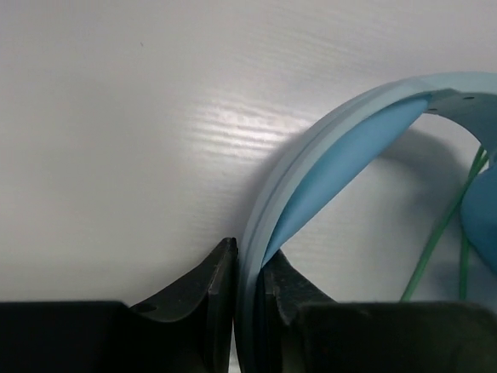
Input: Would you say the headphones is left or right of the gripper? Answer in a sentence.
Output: It's right for the headphones.
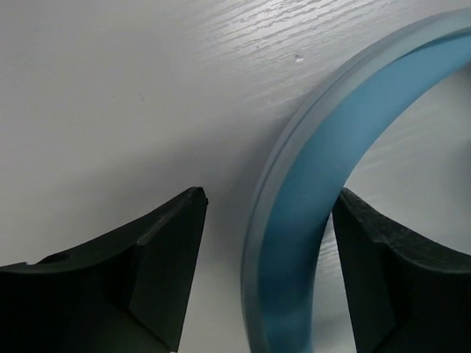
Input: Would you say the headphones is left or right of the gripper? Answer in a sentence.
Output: It's right for the headphones.
